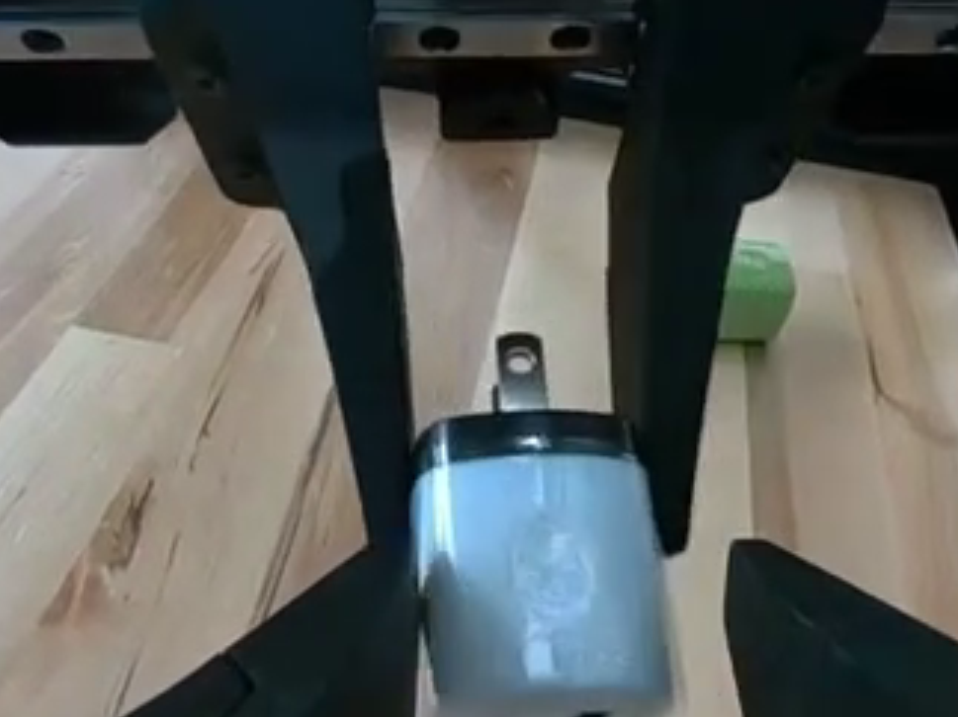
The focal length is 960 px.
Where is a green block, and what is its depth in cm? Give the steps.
Location: (754, 288)
Edges: (751, 349), (767, 240)
Span in pixels = sqrt((767 - 751)**2 + (349 - 240)**2) = 110 px
Real span ~ 3.8 cm
Depth = focal length * real span / span in pixels = 960 * 3.8 / 110 = 33.2 cm
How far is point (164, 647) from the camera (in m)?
0.23
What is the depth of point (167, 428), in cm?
28.3
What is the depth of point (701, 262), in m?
0.12
